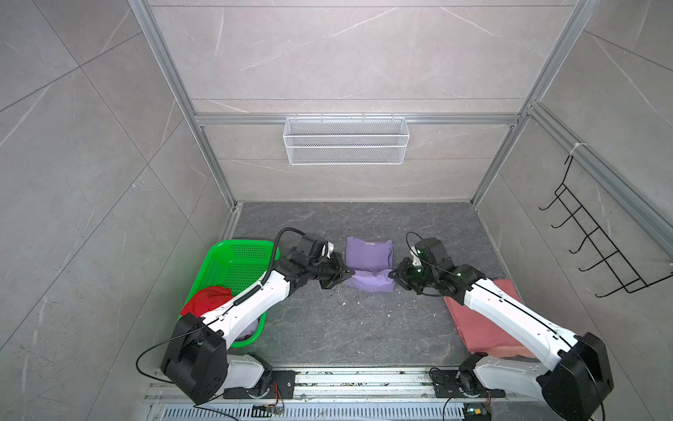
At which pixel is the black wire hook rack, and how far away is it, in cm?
(577, 211), 73.1 cm
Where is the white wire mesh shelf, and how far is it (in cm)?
(391, 141), 90.3 cm
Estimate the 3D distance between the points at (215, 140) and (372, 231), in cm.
74.2
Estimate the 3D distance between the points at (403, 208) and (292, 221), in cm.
52.1
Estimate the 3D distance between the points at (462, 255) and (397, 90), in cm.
68.1
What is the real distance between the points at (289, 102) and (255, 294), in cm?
68.5
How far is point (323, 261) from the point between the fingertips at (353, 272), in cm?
13.1
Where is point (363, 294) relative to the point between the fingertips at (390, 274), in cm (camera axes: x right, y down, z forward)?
-7.4, 9.6, 12.2
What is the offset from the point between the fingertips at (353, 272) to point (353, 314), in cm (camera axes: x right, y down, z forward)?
0.3, 16.2, 9.5
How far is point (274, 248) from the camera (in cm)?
63.1
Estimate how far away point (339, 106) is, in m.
0.912
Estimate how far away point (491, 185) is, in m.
1.161
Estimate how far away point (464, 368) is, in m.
0.669
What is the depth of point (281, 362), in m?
0.793
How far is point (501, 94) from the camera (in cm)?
88.0
